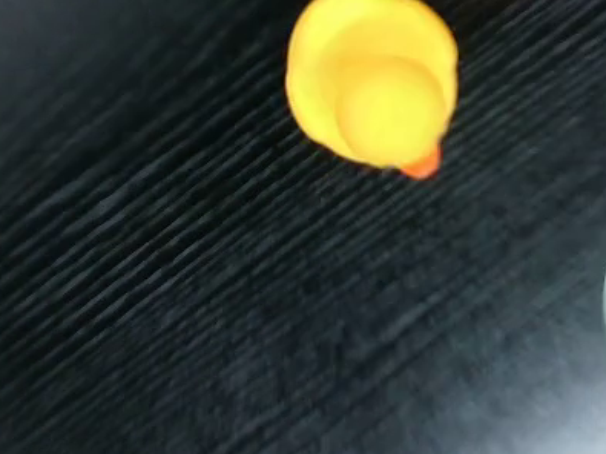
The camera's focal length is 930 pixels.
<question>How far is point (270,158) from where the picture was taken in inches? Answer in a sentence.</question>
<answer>The z-distance from the camera to point (270,158) is 11.2 inches.</answer>
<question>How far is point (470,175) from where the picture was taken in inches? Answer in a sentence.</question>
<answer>The z-distance from the camera to point (470,175) is 11.3 inches.</answer>
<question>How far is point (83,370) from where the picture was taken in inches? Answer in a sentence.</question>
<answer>The z-distance from the camera to point (83,370) is 11.6 inches.</answer>
